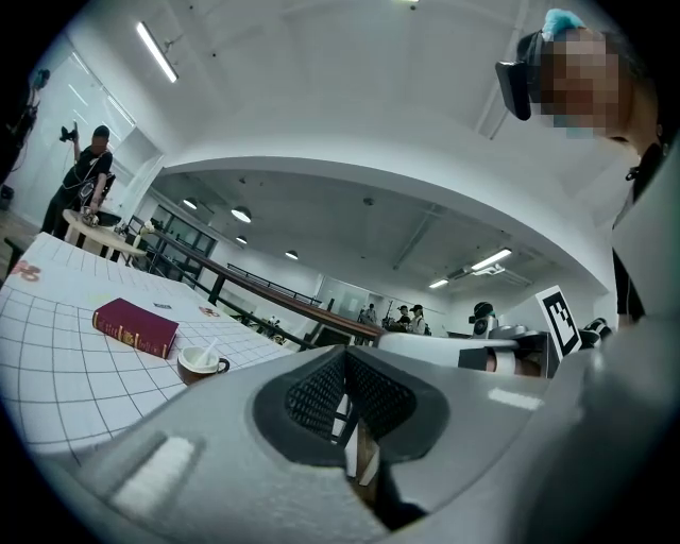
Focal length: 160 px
1. Tell me how far into the scene the white straw near (206, 354) sits, measured from the camera.
Options: 42 centimetres | 60 centimetres | 21 centimetres | 30 centimetres
30 centimetres
2. Tell me how far into the scene the spot at pixel (465, 204) sits, measured from the camera.
Options: 107 centimetres | 190 centimetres
107 centimetres
3. Tell me how far into the scene the spot at pixel (471, 166) sits, measured from the camera.
Options: 51 centimetres | 109 centimetres | 236 centimetres | 23 centimetres
109 centimetres
4. Tell me how far into the scene the spot at pixel (385, 185) sits, measured from the camera.
Options: 238 centimetres | 127 centimetres
127 centimetres
5. Tell me how far into the scene the spot at pixel (249, 217) sits, measured from the camera.
Options: 187 centimetres | 333 centimetres | 594 centimetres
333 centimetres
6. Tell me how far into the scene the spot at pixel (237, 148) sits, measured from the camera.
Options: 243 centimetres | 151 centimetres
151 centimetres
